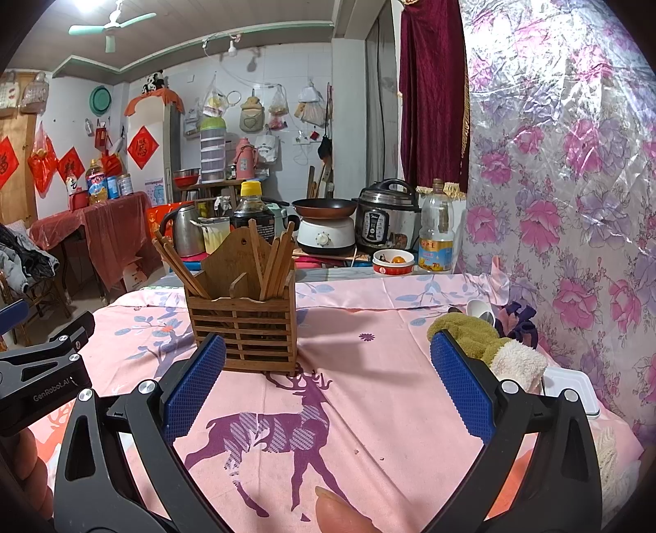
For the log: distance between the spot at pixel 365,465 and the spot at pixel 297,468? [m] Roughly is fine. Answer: 0.07 m
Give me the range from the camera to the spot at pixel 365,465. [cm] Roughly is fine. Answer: 18 cm
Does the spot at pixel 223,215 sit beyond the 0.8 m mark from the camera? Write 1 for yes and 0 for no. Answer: 1
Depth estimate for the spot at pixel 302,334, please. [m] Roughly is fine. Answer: 0.42 m
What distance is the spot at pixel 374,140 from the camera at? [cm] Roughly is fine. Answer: 211 cm
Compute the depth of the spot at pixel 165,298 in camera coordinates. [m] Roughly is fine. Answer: 0.54 m
